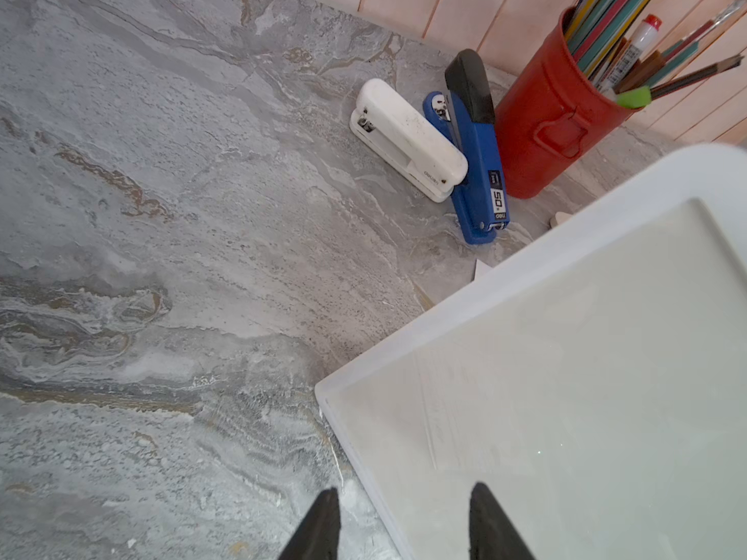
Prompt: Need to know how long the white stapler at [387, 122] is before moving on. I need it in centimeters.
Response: Somewhere around 10.1 cm.

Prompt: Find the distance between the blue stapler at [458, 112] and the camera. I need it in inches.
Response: That's 11.7 in.

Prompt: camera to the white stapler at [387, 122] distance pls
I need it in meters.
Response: I'd estimate 0.272 m.

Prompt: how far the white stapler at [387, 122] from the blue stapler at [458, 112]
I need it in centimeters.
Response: Looks like 7.0 cm.

